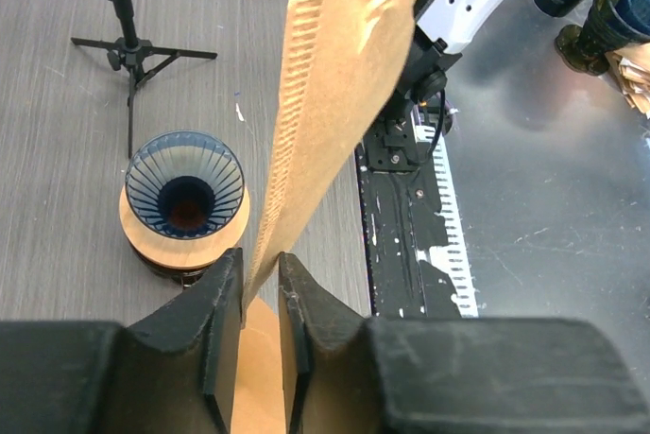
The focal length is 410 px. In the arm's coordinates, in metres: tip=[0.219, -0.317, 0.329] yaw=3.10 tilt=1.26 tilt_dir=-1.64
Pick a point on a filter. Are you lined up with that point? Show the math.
Filter: at (186, 185)
Spot straight below the gripper: (258, 258)
Error right in the image ≈ -0.049 m
Error up in the image ≈ 0.130 m
Image right, in the arm's axes = (cos(yaw), sin(yaw)) = (cos(3.10), sin(3.10)) = (-0.999, 0.042)
Image up, in the arm's axes = (-sin(yaw), cos(yaw)) = (-0.042, -0.999)
Move = error right × image right + error up × image up = -0.049 × (-0.999, 0.042) + 0.130 × (-0.042, -0.999) = (0.043, -0.132) m
Goal = tip + move = (0.219, -0.317) + (0.043, -0.132) = (0.262, -0.449) m
Distance to move = √(0.043² + (-0.132)²) = 0.139 m
Lined up (within 0.02 m)? 0.139 ≥ 0.02, so no
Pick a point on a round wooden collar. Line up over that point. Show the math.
Round wooden collar: at (183, 254)
Spot straight below the gripper: (258, 258)
Error right in the image ≈ -0.047 m
Error up in the image ≈ 0.060 m
Image right, in the arm's axes = (cos(yaw), sin(yaw)) = (cos(3.10), sin(3.10)) = (-0.999, 0.042)
Image up, in the arm's axes = (-sin(yaw), cos(yaw)) = (-0.042, -0.999)
Move = error right × image right + error up × image up = -0.047 × (-0.999, 0.042) + 0.060 × (-0.042, -0.999) = (0.044, -0.062) m
Goal = tip + move = (0.219, -0.317) + (0.044, -0.062) = (0.263, -0.379) m
Distance to move = √(0.044² + (-0.062)²) = 0.076 m
Lined up to begin with (within 0.02 m)? 0.076 ≥ 0.02, so no
